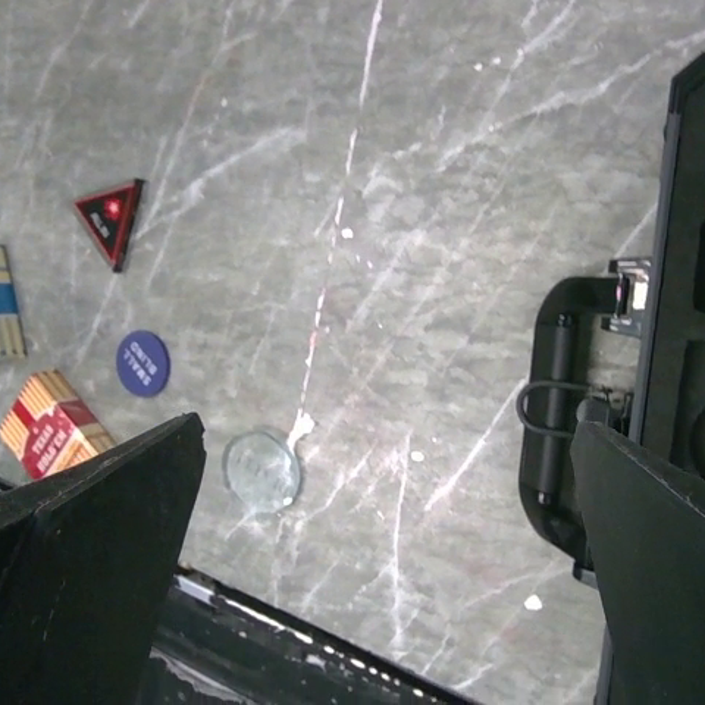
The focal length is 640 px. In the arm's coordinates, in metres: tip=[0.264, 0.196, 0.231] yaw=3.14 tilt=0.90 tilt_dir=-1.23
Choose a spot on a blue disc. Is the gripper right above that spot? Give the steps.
Blue disc: pixel (140, 351)
Going straight down, the gripper lands at: (550, 370)
Offset right in the image ≈ -0.295 m
Offset up in the image ≈ 0.005 m
Image right, in the arm's axes = (cos(yaw), sin(yaw)) = (cos(3.14), sin(3.14)) = (-1.000, 0.002)
Image up, in the arm's axes = (-sin(yaw), cos(yaw)) = (-0.002, -1.000)
Move = offset right × image right + offset up × image up = -0.295 × (-1.000, 0.002) + 0.005 × (-0.002, -1.000) = (0.295, -0.006) m
Target = tip + move = (0.264, 0.196) + (0.295, -0.006) = (0.559, 0.190) m
Distance to move = √(0.295² + (-0.006)²) = 0.295 m
Lined up (within 0.02 m)? 0.295 ≥ 0.02, so no
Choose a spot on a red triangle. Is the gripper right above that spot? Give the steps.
Red triangle: pixel (106, 209)
Going straight down, the gripper lands at: (550, 370)
Offset right in the image ≈ -0.317 m
Offset up in the image ≈ 0.106 m
Image right, in the arm's axes = (cos(yaw), sin(yaw)) = (cos(3.14), sin(3.14)) = (-1.000, 0.002)
Image up, in the arm's axes = (-sin(yaw), cos(yaw)) = (-0.002, -1.000)
Move = offset right × image right + offset up × image up = -0.317 × (-1.000, 0.002) + 0.106 × (-0.002, -1.000) = (0.317, -0.107) m
Target = tip + move = (0.264, 0.196) + (0.317, -0.107) = (0.581, 0.089) m
Distance to move = √(0.317² + (-0.107)²) = 0.335 m
Lined up (within 0.02 m)? 0.335 ≥ 0.02, so no
